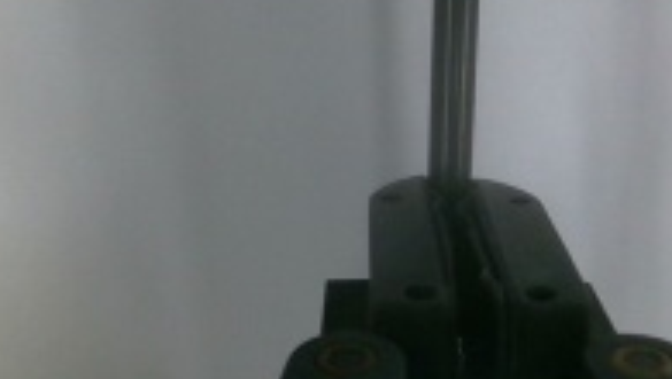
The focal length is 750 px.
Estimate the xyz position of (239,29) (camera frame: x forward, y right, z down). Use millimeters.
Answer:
(159, -20, -34)

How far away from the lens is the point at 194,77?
162 millimetres

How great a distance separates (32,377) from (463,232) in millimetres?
129

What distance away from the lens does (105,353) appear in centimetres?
17.7

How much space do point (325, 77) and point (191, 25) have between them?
0.031m

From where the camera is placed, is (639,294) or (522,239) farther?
(639,294)

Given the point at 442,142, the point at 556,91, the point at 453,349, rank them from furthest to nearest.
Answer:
the point at 556,91 → the point at 442,142 → the point at 453,349

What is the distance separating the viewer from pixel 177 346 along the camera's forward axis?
0.571 ft

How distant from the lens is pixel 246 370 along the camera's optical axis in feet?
0.565

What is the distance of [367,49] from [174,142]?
1.85 inches

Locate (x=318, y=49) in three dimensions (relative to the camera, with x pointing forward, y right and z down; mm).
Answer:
(157, -3, -29)

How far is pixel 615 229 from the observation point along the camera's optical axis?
15.3cm

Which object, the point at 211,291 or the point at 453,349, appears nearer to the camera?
the point at 453,349

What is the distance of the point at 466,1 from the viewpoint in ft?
0.316

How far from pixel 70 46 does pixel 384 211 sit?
0.313 feet

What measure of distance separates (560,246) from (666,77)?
7.7 cm

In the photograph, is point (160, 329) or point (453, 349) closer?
point (453, 349)

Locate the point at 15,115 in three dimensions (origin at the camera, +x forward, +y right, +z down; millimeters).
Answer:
(170, -71, -16)

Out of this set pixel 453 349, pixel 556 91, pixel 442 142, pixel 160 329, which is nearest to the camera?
pixel 453 349

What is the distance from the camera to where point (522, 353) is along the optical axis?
0.252 feet

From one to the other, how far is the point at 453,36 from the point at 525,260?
0.106ft

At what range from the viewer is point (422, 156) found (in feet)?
0.517

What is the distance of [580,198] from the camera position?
0.153 m
